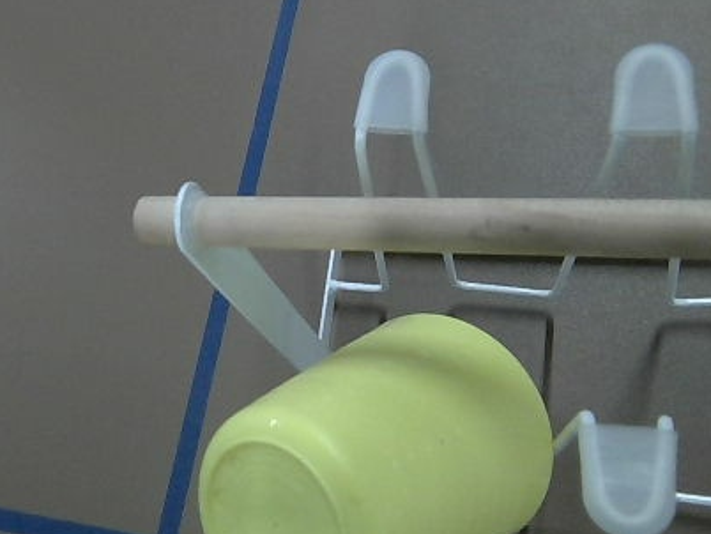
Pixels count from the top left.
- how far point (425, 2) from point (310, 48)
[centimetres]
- 6.5 cm
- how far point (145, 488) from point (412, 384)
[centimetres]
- 20.0 cm
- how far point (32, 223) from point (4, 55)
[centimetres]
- 12.3 cm
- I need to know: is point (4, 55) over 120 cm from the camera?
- no
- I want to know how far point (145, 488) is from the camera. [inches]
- 14.4 in
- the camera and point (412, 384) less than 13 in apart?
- yes
